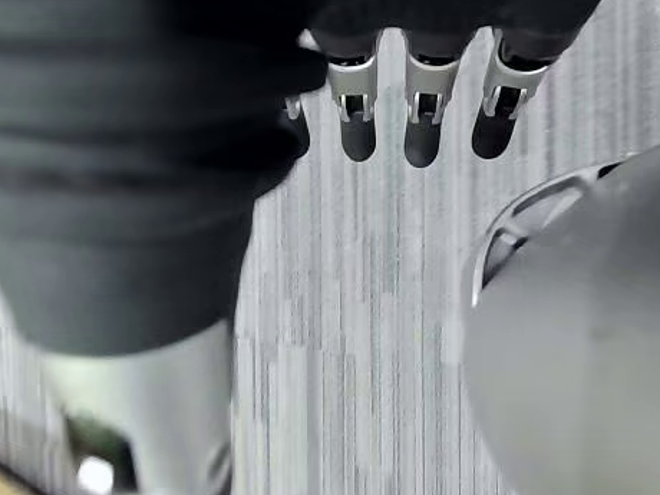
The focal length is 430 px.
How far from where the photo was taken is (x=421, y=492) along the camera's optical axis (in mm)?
745

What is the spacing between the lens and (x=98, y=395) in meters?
0.065

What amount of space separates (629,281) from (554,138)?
1.614ft

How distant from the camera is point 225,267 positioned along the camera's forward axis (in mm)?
70

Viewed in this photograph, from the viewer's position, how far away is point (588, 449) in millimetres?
165

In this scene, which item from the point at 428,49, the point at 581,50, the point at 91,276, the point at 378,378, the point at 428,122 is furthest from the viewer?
the point at 378,378

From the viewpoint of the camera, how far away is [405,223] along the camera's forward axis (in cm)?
72.7

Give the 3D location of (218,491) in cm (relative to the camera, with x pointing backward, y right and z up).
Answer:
(-8.9, -2.2, -4.8)

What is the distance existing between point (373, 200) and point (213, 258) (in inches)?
27.84

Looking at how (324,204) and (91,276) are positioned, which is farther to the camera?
(324,204)

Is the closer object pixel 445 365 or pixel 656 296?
pixel 656 296

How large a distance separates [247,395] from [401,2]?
0.978 meters

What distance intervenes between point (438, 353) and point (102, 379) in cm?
69.6

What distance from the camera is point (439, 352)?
0.707 metres

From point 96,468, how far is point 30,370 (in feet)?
5.847

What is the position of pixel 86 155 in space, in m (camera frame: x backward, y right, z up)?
(-0.051, -0.028, 0.011)

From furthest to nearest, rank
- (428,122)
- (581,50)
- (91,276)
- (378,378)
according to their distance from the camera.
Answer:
(378,378), (581,50), (428,122), (91,276)

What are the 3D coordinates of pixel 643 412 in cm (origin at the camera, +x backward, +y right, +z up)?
(-14.2, 10.6, -5.6)

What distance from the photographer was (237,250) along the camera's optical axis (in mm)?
71

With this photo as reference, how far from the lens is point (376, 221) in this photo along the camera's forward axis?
76.0cm

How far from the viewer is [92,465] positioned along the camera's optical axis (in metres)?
0.070

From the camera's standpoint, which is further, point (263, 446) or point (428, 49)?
point (263, 446)
